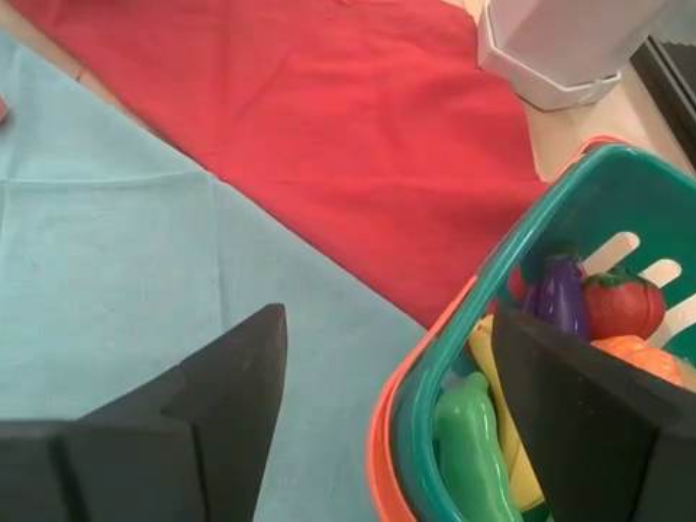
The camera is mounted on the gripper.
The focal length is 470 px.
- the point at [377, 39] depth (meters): 0.388
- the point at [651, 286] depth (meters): 0.263
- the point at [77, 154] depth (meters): 0.277
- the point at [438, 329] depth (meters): 0.163
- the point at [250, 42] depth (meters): 0.351
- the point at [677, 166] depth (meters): 0.391
